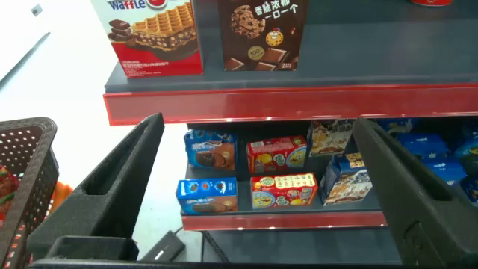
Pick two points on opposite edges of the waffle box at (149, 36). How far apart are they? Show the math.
Physical size ≈ 9.7 cm
Edges: (108, 39), (196, 34)
Apparent size = √((196 − 108)² + (39 − 34)²) = 88 px
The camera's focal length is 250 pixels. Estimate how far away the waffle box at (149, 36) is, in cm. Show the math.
Depth = focal length × physical size ÷ apparent size = 250 × 9.7 ÷ 88 = 27.6 cm
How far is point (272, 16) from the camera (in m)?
0.257
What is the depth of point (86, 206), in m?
0.074
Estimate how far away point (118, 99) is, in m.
0.303
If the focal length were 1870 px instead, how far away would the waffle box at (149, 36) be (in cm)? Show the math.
Depth = focal length × physical size ÷ apparent size = 1870 × 9.7 ÷ 88 = 206.1 cm
